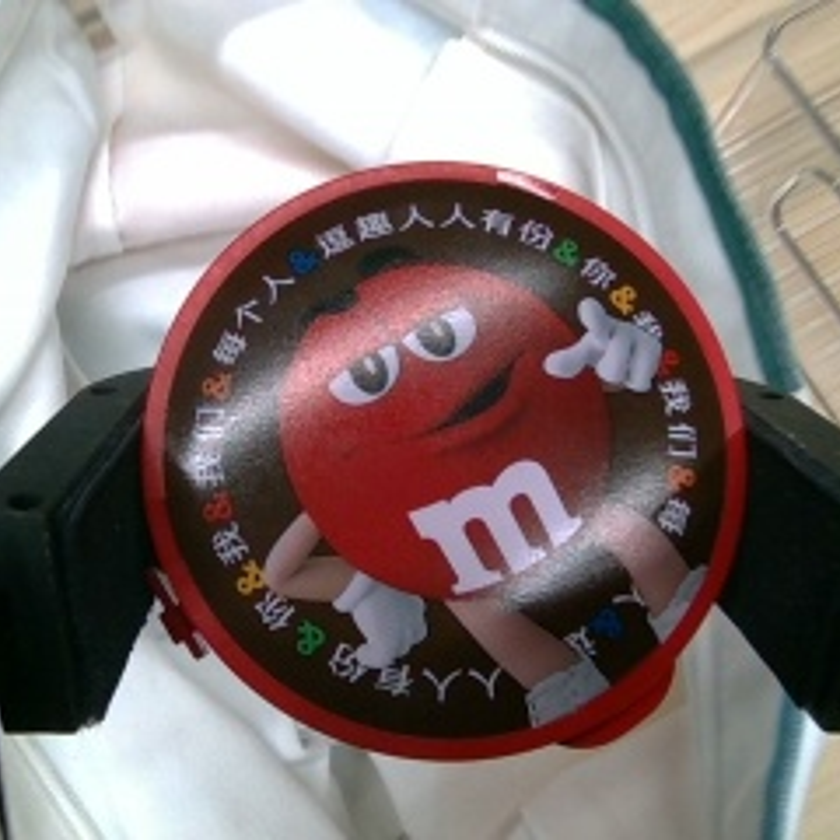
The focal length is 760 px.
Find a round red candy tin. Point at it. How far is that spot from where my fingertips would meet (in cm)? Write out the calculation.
Where the fingertips would meet: at (443, 470), depth ≈ 11.4 cm
Round red candy tin: at (442, 453), depth ≈ 7.1 cm
Ahead = object depth - fingertip depth = 7.1 - 11.4 = -4.3 cm
Right of the fingertips ≈ -0.4 cm
Down from the fingertips ≈ -0.4 cm
Straight-line distance = √(ahead² + right² + down²) = √((-4.3)² + (-0.4)² + (-0.4)²) = 4.3 cm
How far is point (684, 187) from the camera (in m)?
0.189
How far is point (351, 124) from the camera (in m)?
0.234
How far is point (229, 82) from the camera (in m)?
0.249
